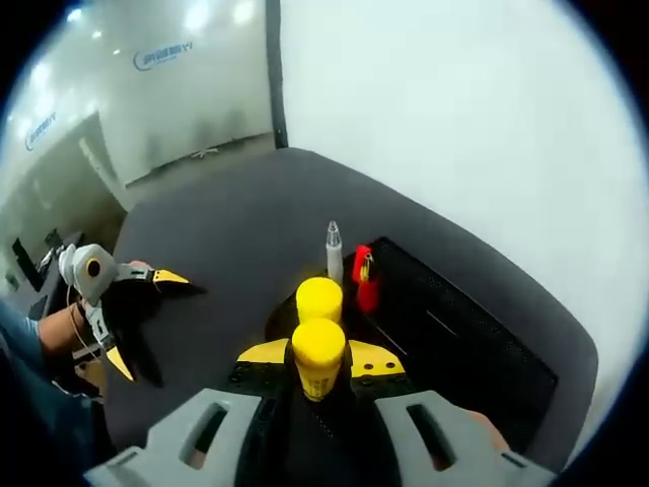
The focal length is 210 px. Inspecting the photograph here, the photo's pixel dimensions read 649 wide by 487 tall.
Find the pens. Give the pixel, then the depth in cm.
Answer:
(363, 274), 12.8 cm

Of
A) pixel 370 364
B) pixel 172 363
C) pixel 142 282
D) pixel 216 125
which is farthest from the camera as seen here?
pixel 216 125

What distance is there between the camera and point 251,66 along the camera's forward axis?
1.999 ft

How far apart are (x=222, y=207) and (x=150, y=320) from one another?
12.11 inches

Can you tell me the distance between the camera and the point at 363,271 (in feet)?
0.418

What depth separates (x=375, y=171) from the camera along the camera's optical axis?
1.752 feet

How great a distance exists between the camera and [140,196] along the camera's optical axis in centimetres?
65.2

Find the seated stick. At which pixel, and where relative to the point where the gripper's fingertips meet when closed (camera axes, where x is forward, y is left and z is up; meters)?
(319, 299), offset (0.004, 0.013, 0.020)

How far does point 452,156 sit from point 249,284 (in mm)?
421

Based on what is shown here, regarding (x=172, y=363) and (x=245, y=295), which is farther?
(x=245, y=295)

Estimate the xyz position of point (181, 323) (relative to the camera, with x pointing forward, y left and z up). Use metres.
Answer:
(0.229, 0.189, -0.107)

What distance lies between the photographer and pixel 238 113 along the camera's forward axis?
0.713 metres

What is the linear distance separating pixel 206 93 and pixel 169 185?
40.3cm

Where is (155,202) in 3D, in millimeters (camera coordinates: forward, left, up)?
(533, 536, 132)

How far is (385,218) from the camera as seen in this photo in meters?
0.406

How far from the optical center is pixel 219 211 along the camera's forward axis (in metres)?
0.450

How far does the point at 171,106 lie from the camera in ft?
1.747

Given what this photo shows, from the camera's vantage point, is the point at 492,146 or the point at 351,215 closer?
the point at 492,146

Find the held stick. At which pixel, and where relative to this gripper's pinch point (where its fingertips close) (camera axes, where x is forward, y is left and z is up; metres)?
(318, 357), offset (-0.029, 0.013, -0.003)

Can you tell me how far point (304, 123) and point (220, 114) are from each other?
0.348 meters
